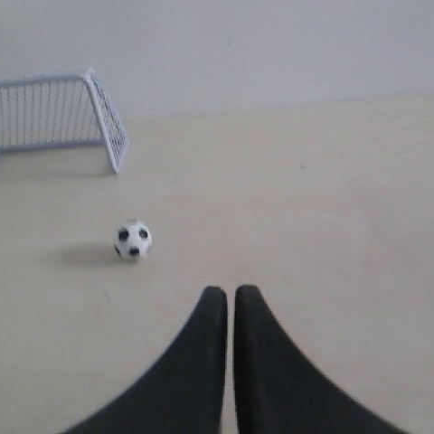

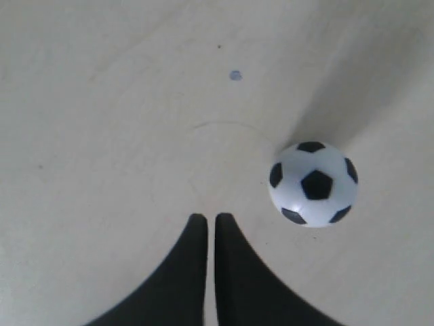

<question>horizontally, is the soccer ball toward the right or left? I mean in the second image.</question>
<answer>right</answer>
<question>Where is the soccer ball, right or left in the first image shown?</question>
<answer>left</answer>
